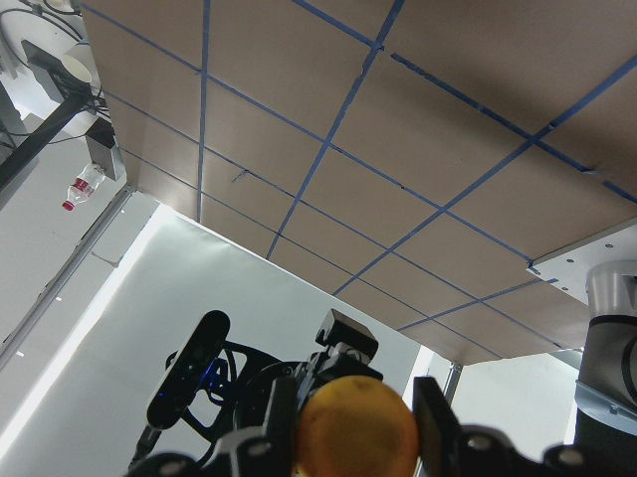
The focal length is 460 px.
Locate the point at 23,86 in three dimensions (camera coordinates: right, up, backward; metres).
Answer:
(-0.827, 0.423, -1.281)

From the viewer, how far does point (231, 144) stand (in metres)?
0.95

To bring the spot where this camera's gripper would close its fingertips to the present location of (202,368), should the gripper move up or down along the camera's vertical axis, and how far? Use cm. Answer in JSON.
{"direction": "down", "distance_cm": 3.4}

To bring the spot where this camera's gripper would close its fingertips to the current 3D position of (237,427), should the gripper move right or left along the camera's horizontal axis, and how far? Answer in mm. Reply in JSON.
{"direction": "left", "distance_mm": 65}

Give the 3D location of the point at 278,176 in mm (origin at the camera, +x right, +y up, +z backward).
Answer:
(-90, 132, -979)

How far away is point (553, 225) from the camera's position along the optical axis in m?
0.74

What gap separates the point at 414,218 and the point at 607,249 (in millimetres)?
324

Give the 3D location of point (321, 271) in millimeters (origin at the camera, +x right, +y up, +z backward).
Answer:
(4, -96, -1336)

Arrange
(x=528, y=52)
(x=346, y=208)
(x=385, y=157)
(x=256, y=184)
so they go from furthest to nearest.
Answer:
(x=256, y=184), (x=346, y=208), (x=385, y=157), (x=528, y=52)

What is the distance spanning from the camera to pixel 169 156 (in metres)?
1.12

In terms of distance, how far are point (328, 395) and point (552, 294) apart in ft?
2.92

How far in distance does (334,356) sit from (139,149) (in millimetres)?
1065

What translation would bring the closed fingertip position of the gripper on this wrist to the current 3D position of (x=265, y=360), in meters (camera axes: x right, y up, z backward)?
(-0.052, -0.030, -0.174)

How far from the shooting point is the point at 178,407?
32.5 cm

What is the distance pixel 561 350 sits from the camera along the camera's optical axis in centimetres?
110.6

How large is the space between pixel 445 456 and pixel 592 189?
63.5cm

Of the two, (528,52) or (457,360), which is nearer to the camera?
(528,52)

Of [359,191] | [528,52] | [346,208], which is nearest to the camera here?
[528,52]

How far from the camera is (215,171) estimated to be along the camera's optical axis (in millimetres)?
1086

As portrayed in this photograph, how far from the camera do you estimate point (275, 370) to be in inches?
12.08

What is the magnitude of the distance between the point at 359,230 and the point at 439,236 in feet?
0.62

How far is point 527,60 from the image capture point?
0.52 m

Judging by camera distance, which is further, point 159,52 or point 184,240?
point 184,240

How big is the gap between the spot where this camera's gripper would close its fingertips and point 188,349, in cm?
19.8

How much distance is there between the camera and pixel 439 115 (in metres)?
0.64

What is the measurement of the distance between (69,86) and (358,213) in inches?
31.47

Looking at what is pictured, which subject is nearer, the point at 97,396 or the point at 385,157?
the point at 385,157
